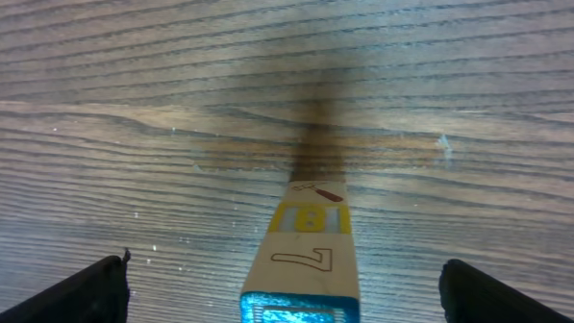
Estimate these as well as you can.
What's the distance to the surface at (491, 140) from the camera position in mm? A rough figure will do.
145

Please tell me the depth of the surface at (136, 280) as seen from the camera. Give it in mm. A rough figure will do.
197

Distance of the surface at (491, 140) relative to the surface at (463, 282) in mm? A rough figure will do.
90

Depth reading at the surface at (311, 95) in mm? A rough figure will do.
152

